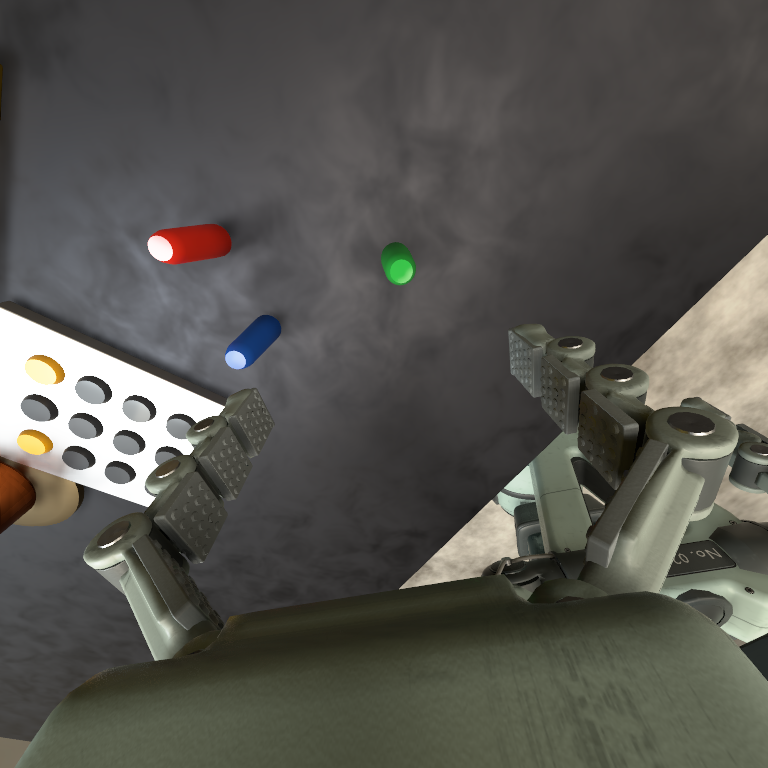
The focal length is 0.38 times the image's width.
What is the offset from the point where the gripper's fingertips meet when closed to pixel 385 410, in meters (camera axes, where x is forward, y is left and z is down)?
(0.277, -0.002, 0.038)

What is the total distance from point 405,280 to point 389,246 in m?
0.07

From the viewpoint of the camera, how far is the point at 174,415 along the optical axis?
40.0cm

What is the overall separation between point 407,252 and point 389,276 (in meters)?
0.03

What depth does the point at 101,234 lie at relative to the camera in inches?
12.76

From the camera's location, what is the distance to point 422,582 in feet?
6.71

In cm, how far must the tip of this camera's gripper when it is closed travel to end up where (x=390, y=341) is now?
23.8

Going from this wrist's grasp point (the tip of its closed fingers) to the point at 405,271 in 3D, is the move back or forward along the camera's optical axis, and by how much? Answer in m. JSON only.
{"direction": "forward", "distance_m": 0.105}

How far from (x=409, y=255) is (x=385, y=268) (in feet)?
0.07

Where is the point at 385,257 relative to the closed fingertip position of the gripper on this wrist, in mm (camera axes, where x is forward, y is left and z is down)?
(133, -2, -110)

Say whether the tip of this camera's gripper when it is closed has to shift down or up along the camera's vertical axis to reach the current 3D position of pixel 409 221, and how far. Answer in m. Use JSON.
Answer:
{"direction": "up", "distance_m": 0.162}

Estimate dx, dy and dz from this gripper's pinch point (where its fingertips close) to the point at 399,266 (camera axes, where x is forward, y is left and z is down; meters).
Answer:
(0.103, -0.013, -0.091)

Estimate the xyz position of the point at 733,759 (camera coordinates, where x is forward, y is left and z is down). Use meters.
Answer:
(0.025, -0.027, 0.029)

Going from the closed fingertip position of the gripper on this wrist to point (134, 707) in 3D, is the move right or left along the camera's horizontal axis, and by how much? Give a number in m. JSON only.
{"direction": "left", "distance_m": 0.029}

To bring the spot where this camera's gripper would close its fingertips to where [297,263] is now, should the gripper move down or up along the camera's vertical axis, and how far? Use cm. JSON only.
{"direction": "up", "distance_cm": 12.6}

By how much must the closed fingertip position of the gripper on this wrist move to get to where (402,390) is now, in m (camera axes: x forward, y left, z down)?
(0.264, -0.024, 0.011)

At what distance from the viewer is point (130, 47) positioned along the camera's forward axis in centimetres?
26.1

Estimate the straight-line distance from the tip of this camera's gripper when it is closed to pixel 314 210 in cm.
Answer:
24.8

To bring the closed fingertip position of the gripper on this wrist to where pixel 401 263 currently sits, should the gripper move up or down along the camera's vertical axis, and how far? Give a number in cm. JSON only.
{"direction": "up", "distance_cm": 9.3}

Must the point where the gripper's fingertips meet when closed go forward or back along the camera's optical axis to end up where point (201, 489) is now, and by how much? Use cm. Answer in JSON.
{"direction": "back", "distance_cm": 4.7}
